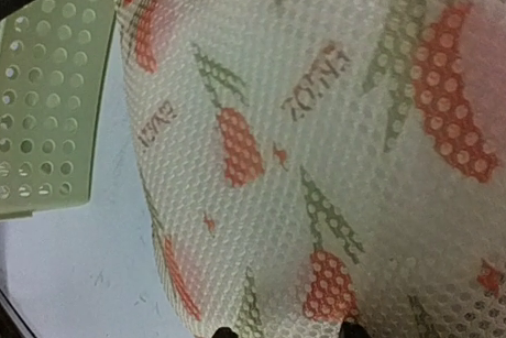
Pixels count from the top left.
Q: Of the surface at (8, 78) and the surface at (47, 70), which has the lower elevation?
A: surface at (47, 70)
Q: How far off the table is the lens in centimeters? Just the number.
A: 13.1
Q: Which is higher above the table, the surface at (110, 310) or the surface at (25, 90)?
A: surface at (25, 90)
